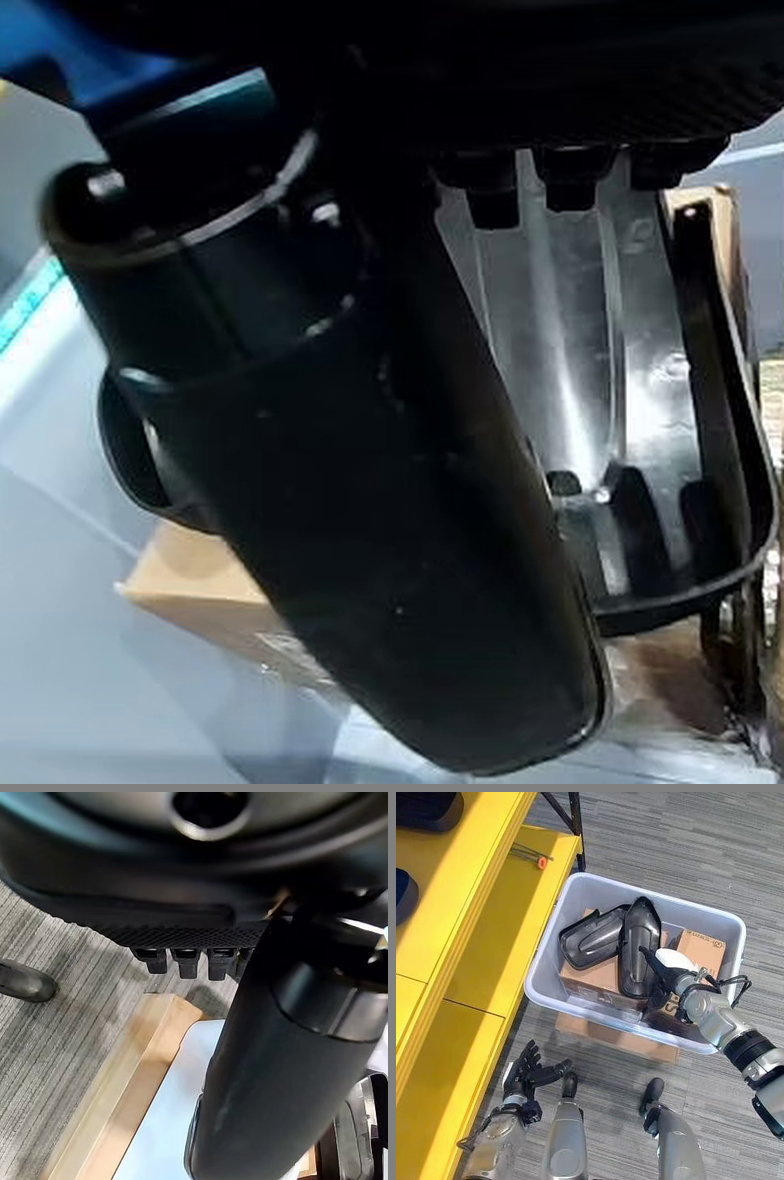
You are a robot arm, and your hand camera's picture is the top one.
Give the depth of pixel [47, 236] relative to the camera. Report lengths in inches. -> Pixel [47, 236] appears at a camera distance of 2.4 inches.
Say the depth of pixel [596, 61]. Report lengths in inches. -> The distance from the camera to pixel [596, 61] is 2.0 inches.
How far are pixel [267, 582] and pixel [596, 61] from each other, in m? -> The Euclidean distance from pixel [267, 582] to pixel [596, 61] measures 0.061 metres.
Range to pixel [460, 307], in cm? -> Pixel [460, 307] has a depth from the camera of 7.2 centimetres.
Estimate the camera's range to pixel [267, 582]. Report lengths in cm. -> Seen from the camera, pixel [267, 582] lies at a depth of 7.6 centimetres.
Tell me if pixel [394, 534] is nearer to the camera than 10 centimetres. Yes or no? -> Yes.
